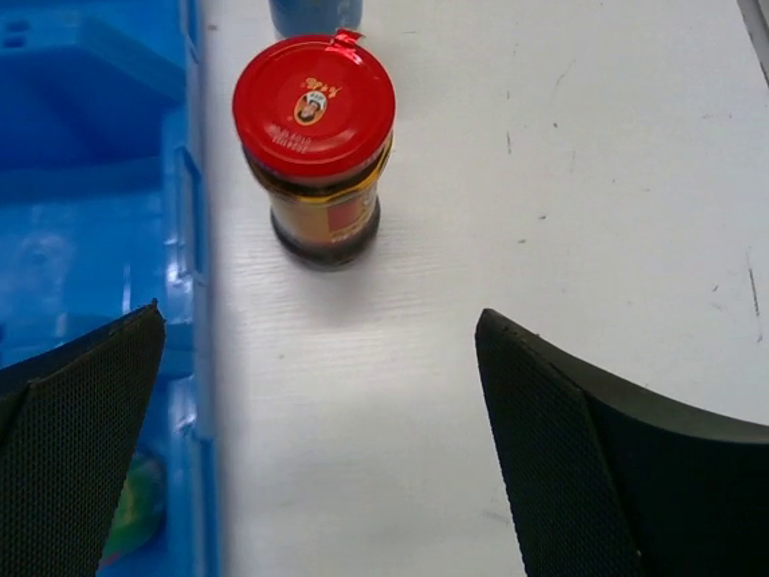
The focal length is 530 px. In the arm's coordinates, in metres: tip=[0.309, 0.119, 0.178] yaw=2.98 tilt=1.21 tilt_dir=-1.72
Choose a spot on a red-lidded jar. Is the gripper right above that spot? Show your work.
Red-lidded jar: pixel (314, 101)
Spot straight below the gripper: (339, 382)
Gap right in the picture ≈ -0.005 m
Gap up in the picture ≈ 0.094 m
Picture right, in the arm's axes = (cos(yaw), sin(yaw)) = (cos(2.98), sin(2.98)) = (-0.987, 0.161)
Picture up, in the arm's axes = (-sin(yaw), cos(yaw)) = (-0.161, -0.987)
Move = gap right × picture right + gap up × picture up = -0.005 × (-0.987, 0.161) + 0.094 × (-0.161, -0.987) = (-0.010, -0.094) m
New position = tip + move = (0.309, 0.119) + (-0.010, -0.094) = (0.299, 0.025) m
Distance to move = √((-0.010)² + (-0.094)²) = 0.095 m
Lined up (within 0.02 m)? 0.095 ≥ 0.02, so no
